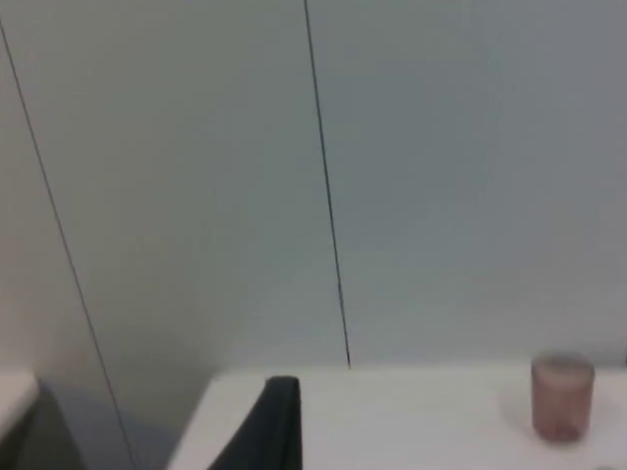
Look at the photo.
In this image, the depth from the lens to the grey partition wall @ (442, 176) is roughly 0.771 meters.
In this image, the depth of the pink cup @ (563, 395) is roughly 0.690 meters.
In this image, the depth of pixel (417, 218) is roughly 0.800 meters.
